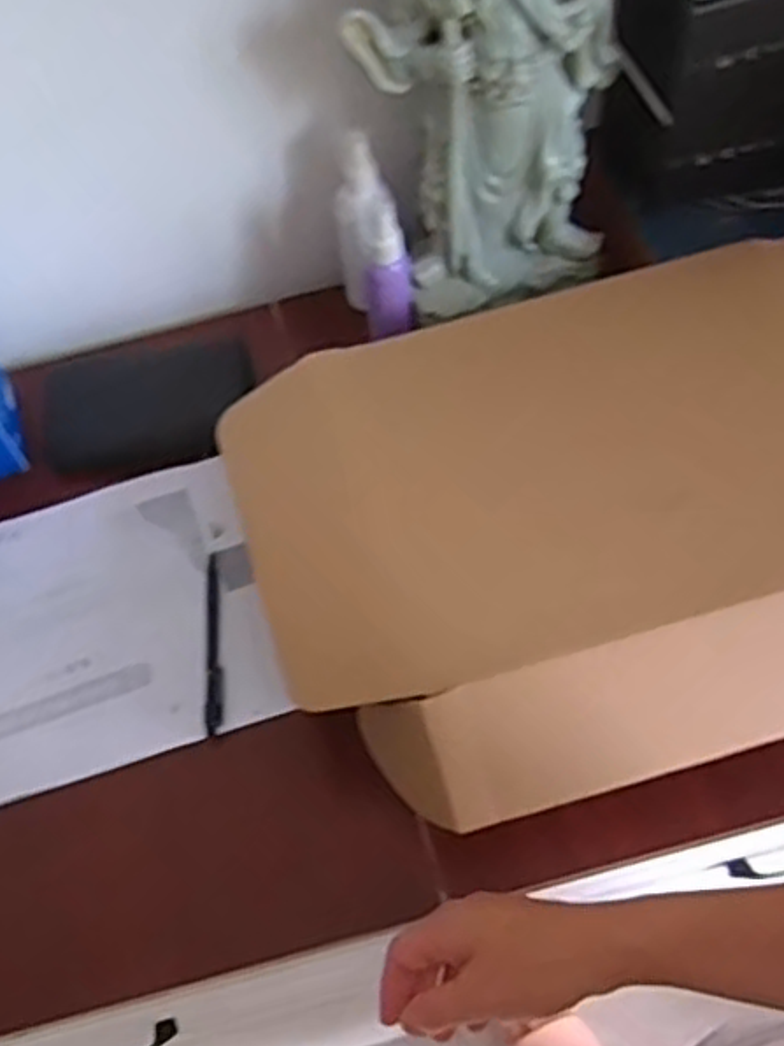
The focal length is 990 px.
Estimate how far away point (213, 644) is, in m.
0.66
